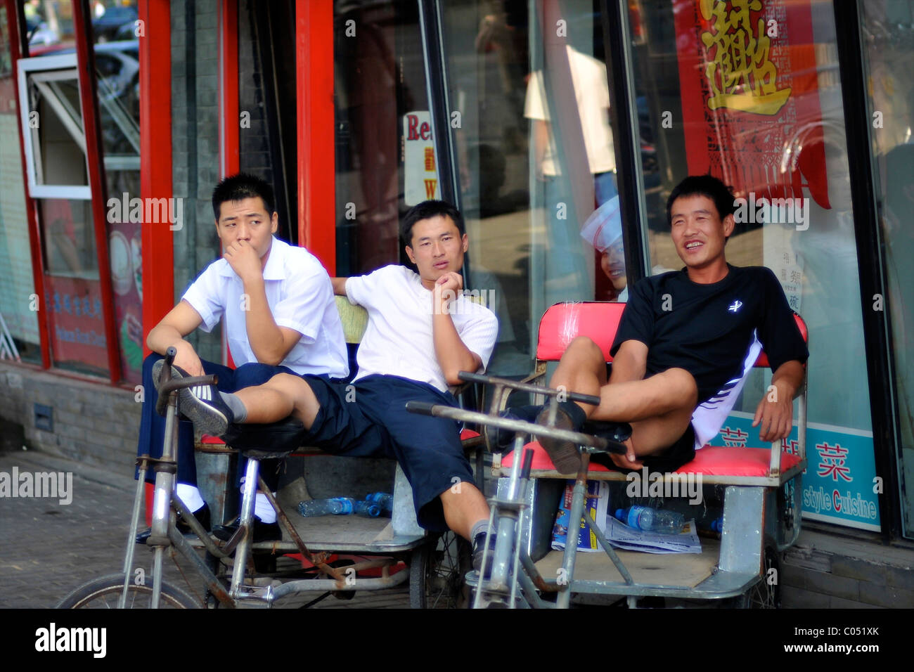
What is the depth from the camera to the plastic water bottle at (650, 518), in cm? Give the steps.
Opposite edges: (615, 514), (685, 525)
True size across the line of sight ≈ 28.8 cm
Apparent size = √((685 - 615)² + (525 - 514)²) = 71 px
Focal length ≈ 2120 px
Distance from the camera = focal length × true size / apparent size = 2120 × 28.8 / 71 = 859.9 cm
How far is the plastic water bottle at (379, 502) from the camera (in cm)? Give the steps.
Opposite edges: (365, 500), (392, 500)
True size across the line of sight ≈ 11.9 cm
Apparent size = 392 - 365 = 27 px
Distance from the camera = focal length × true size / apparent size = 2120 × 11.9 / 27 = 934.4 cm
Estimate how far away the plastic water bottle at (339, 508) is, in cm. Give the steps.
Opposite edges: (298, 507), (380, 507)
True size across the line of sight ≈ 35.5 cm
Apparent size = 380 - 298 = 82 px
Distance from the camera = focal length × true size / apparent size = 2120 × 35.5 / 82 = 917.8 cm
